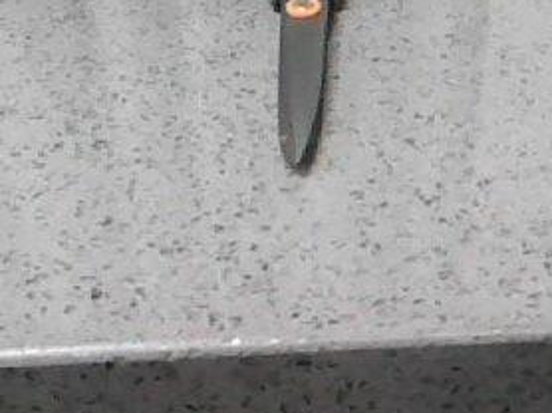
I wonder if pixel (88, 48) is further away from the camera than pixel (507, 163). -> Yes.
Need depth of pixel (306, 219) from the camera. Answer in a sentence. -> Looking through the camera, pixel (306, 219) is about 9.0 inches away.
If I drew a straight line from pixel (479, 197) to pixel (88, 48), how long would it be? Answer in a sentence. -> distance from pixel (479, 197) to pixel (88, 48) is roughly 5.4 inches
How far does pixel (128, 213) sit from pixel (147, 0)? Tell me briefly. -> Straight-line distance, pixel (147, 0) to pixel (128, 213): 4.8 inches.
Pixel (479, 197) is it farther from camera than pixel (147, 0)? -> No.
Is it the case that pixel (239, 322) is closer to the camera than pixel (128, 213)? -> Yes.
